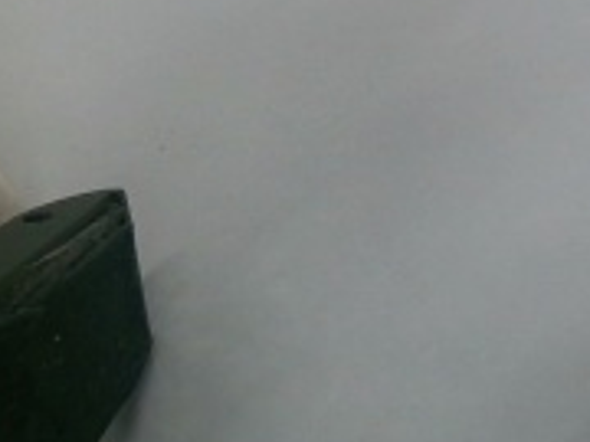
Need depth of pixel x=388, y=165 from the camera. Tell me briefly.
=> Somewhere near 10.7 cm.
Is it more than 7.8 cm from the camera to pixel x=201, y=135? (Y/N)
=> Y
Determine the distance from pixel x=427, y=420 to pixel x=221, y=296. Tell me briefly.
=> The distance is about 3.1 cm.
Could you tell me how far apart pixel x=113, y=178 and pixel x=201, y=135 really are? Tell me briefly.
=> It comes to 1.5 cm.
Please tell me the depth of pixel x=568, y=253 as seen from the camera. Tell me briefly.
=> About 9.7 cm.
